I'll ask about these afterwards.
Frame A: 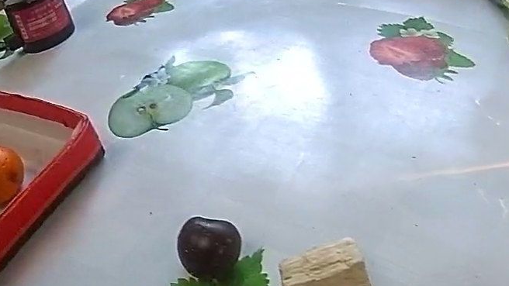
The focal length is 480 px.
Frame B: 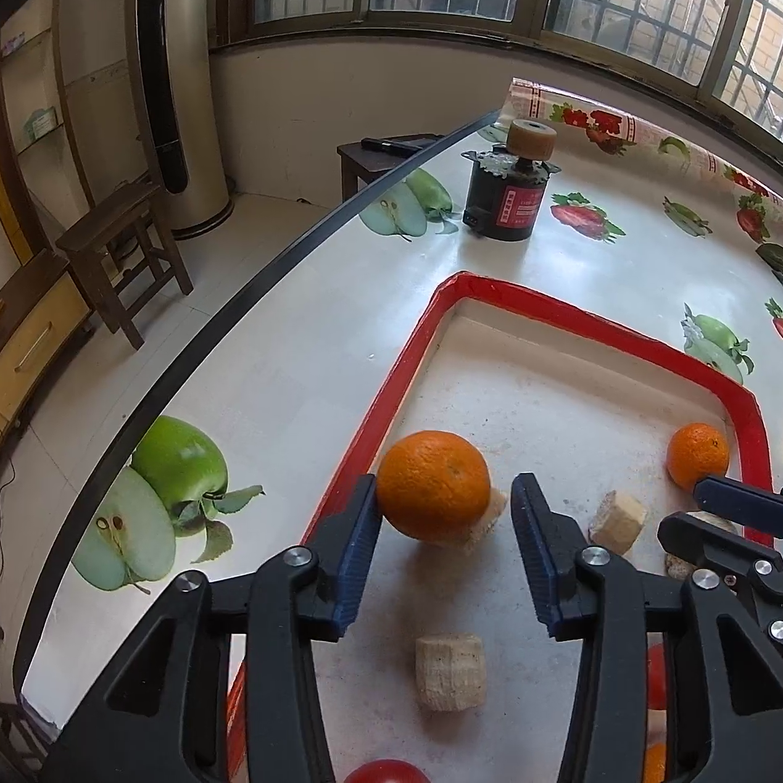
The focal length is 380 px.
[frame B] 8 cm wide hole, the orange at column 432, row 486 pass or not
Yes.
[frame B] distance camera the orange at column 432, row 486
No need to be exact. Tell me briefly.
10 cm from the camera.
